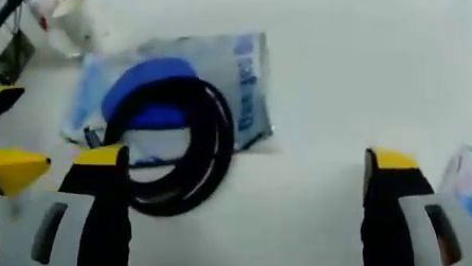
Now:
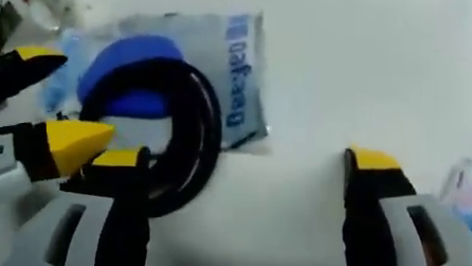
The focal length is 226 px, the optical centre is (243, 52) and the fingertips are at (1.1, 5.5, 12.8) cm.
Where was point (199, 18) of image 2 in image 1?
[211, 39]
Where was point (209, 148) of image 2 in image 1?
[223, 151]
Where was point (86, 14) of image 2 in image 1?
[104, 40]
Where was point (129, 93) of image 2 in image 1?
[148, 109]
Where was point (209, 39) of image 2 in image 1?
[220, 57]
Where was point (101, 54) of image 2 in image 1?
[122, 76]
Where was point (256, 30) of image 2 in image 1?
[261, 46]
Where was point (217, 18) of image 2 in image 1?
[227, 38]
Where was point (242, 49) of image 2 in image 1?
[249, 63]
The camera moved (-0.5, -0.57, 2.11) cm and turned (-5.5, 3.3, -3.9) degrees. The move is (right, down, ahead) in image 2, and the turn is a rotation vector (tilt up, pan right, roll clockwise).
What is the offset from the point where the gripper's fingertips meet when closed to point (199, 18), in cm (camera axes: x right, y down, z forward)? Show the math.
In image 1: (211, 39)
Lens distortion: small
Corrected for the turn = (211, 39) rotated by (5.5, -3.3, 3.9) degrees = (199, 14)
Disparity in y = 14 − 18 = -4 px, too small to triangulate
Depth ≈ 18.6 cm
Right of the camera = (x − centre x) × depth ÷ focal length = (199 − 243) × 18.6 ÷ 226 = -3.6 cm
Down from the camera = (y − centre y) × depth ÷ focal length = (18 − 52) × 18.6 ÷ 226 = -2.8 cm
From the fingertips = (right, down, depth) − fingertips = (-3.6, -2.8, 18.6) − (1.1, 5.5, 12.8) = (-4.7, -8.3, 5.8) cm
Would closing now pinch that exact spot? no
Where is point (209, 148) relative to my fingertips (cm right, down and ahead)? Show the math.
In image 1: (223, 151)
Lens distortion: small
Corrected for the turn = (223, 151) rotated by (5.5, -3.3, 3.9) degrees = (205, 125)
Disparity in y = 125 − 148 = -23 px
Pixels from centre = 125 − 52 = 73 px
Depth = (focal length × move down − pixels from centre × move ahead) ÷ disparity = (226 × (-0.57) − 73 × 2.11) ÷ (-23) = (-128.82 − 154.03) ÷ (-23) = -282.85 ÷ (-23) = 12.3 cm
Right of the camera ≈ -2.0 cm
Down from the camera ≈ 5.7 cm
From the fingertips = (right, down, depth) − fingertips = (-2.0, 5.7, 12.3) − (1.1, 5.5, 12.8) = (-3.1, 0.2, -0.5) cm
Would closing now pinch that exact spot? maybe
